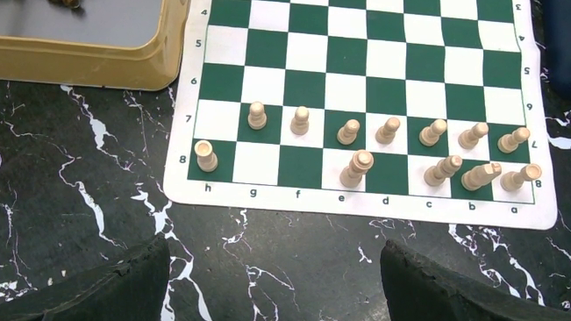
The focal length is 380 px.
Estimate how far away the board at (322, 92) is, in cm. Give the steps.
Actual size ≈ 33.3 cm
Endpoints: (178, 83), (542, 108)
Size in pixels = sqrt((542 - 178)^2 + (108 - 83)^2) = 365 px
Depth = focal length * actual size / size in pixels = 380 * 33.3 / 365 = 34.7 cm
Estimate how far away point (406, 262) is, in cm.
11.8
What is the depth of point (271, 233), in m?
0.31
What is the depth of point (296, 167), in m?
0.32
